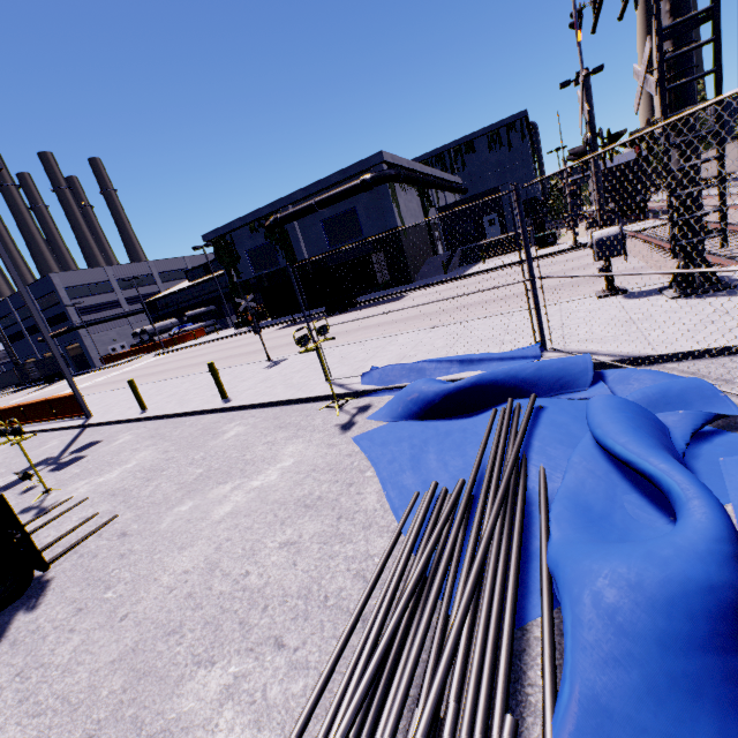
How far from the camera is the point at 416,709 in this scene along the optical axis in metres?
2.24

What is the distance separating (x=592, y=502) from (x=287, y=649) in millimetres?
2838

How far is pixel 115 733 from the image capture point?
2709 millimetres

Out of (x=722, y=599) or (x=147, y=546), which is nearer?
(x=722, y=599)

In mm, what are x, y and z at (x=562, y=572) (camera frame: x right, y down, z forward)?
(1260, 1327, 2406)

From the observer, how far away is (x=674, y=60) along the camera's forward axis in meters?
6.88

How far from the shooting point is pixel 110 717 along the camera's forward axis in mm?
2840

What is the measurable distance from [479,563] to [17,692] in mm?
4274

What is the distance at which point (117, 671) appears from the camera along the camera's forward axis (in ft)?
10.6

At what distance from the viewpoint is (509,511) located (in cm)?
343

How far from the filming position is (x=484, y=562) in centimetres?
294

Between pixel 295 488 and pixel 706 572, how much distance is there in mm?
4409

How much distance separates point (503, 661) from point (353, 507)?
2.42 metres

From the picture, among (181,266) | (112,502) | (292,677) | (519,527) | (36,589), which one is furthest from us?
(181,266)

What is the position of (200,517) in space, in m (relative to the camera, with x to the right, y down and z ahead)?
(-2.43, 2.13, 5.31)

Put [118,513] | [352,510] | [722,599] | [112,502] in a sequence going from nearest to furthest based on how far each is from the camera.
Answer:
[722,599]
[352,510]
[118,513]
[112,502]

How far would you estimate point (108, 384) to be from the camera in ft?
93.8

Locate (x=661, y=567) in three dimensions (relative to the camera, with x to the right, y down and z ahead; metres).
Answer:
(1.65, 1.12, 2.08)

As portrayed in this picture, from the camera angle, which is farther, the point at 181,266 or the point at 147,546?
the point at 181,266

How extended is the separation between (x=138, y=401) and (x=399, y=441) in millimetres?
11577

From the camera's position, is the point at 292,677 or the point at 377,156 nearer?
the point at 292,677

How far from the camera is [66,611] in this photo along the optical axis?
4.18m

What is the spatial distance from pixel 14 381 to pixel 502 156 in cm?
8421
